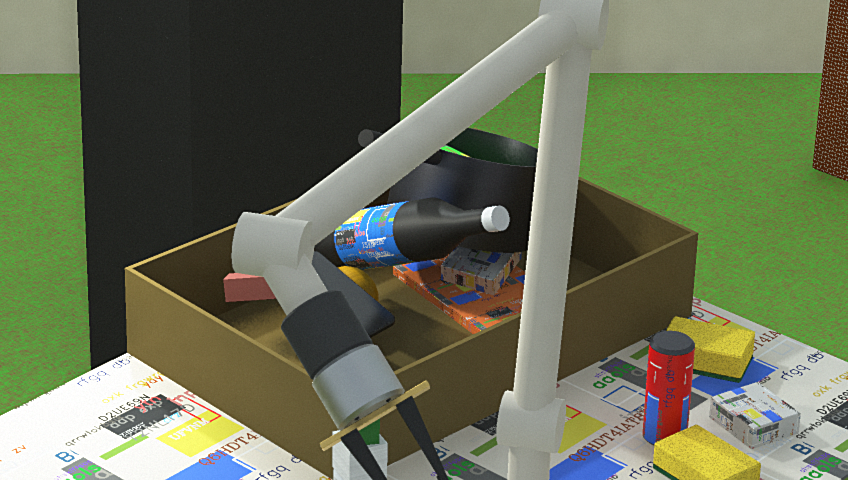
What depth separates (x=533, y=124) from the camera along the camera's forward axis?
5.909 meters

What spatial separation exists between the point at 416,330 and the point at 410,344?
3.6 cm

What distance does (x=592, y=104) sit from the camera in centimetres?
600.8

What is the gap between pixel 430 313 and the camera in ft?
11.236

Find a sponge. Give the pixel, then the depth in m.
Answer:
(717, 348), 3.298 m

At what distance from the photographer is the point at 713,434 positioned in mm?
3127

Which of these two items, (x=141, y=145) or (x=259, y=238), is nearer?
(x=259, y=238)

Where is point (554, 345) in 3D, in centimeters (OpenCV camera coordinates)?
(14.1, 11.4, 289.5)

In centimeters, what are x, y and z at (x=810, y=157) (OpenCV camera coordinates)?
(83.4, -17.8, 580.0)

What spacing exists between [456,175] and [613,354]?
0.298 meters

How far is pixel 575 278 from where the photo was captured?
11.535ft

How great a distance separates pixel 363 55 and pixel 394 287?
1279 millimetres

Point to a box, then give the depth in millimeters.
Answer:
(478, 268), 3447 millimeters

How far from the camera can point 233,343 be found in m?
3.147

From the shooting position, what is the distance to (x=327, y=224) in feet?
8.458

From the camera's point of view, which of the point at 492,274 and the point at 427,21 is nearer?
the point at 492,274

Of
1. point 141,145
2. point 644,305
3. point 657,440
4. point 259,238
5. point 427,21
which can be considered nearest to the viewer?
point 259,238

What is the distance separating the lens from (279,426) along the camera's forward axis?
3.131 meters

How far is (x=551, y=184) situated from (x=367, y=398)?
458 mm
